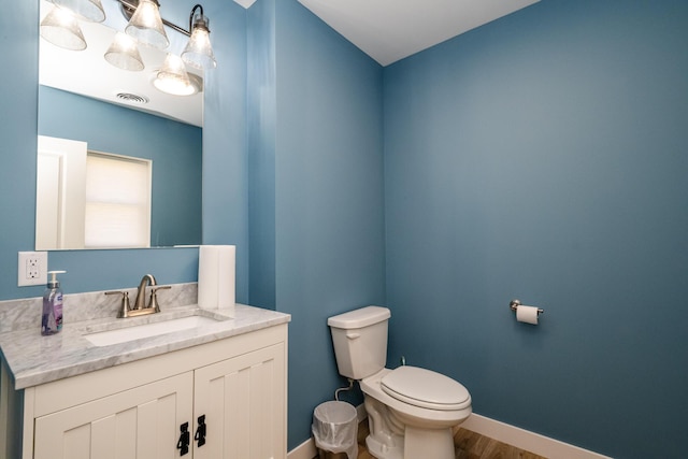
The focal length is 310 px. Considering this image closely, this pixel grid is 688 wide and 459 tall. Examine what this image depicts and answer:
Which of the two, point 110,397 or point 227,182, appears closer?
point 110,397

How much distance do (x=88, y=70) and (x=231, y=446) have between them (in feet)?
5.15

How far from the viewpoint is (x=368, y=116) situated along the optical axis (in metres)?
2.26

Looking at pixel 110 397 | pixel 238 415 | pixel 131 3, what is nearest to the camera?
pixel 110 397

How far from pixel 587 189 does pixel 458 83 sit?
3.37 ft

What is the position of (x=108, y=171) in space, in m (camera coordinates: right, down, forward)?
(-1.00, -0.25, 1.30)

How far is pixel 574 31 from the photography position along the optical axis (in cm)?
166

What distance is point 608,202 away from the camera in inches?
61.7

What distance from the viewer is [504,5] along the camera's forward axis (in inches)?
70.8

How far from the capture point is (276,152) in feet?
5.29

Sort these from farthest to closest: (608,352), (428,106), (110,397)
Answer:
1. (428,106)
2. (608,352)
3. (110,397)

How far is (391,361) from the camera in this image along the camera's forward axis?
233 cm

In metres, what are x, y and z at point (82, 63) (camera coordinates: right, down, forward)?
(-1.06, -0.67, 1.23)

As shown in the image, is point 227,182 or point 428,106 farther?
point 428,106

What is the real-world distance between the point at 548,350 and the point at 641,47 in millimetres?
1618

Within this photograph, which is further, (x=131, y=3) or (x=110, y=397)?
(x=131, y=3)

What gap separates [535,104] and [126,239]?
7.37ft

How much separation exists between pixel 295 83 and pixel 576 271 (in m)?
1.85

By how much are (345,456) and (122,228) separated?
1.54 metres

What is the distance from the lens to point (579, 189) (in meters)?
1.64

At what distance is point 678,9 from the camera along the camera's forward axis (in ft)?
4.67

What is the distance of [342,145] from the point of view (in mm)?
2014

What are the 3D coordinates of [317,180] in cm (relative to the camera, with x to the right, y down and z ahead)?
(-16, -30, 183)
